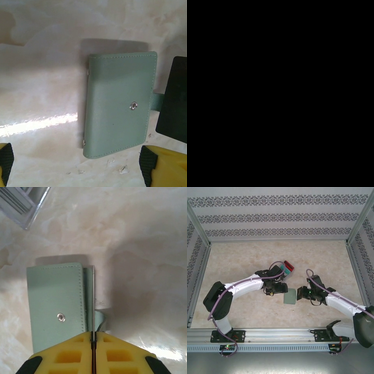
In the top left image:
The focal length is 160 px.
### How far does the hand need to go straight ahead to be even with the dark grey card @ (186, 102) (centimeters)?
~6.7 centimetres.

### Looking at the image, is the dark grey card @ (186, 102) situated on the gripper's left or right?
Right.

